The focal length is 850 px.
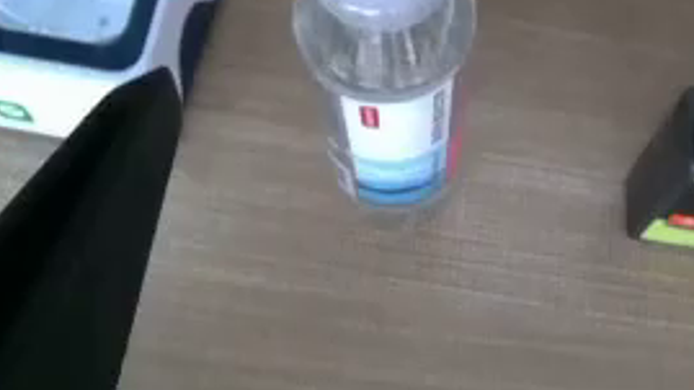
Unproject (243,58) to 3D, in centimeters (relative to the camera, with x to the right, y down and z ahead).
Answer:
(-5.0, -6.9, 42.6)

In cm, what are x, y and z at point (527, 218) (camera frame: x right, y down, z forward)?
(8.6, 1.1, 39.3)

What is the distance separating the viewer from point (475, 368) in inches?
14.69

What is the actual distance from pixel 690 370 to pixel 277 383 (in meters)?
0.182

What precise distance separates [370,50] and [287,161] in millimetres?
156

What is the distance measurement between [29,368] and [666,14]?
407mm

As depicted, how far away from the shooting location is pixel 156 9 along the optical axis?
0.373 m

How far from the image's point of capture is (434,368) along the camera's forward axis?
0.374 m

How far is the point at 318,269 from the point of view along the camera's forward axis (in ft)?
1.282

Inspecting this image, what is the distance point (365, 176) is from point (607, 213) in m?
0.130

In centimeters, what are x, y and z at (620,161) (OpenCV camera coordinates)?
(13.4, -1.6, 39.8)

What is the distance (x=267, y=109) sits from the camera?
0.417 metres

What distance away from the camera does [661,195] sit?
0.331 metres

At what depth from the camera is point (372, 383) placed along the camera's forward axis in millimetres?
374

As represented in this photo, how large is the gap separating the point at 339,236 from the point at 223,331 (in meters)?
0.066

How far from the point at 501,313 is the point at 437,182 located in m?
0.071

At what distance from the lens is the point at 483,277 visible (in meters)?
0.385

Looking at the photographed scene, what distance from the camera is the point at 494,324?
0.379 m
